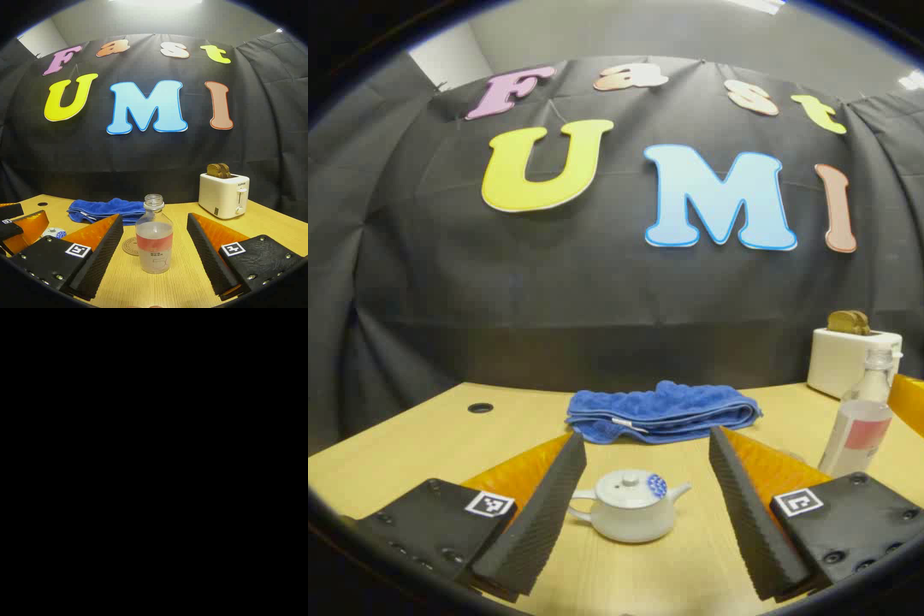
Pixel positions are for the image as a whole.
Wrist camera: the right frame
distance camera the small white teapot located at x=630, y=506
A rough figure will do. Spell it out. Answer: One hundred seventy-three millimetres
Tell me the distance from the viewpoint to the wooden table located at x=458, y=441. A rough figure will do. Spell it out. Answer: Three hundred fifty-five millimetres
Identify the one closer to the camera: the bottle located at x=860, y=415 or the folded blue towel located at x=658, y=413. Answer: The bottle
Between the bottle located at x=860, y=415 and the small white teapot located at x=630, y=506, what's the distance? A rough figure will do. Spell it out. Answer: Two hundred twenty millimetres
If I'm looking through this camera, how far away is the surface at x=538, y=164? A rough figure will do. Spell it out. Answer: Six hundred twenty-two millimetres
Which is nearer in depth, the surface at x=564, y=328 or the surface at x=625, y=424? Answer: The surface at x=625, y=424
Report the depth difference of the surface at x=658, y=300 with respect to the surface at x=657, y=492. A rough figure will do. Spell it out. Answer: Four hundred sixteen millimetres
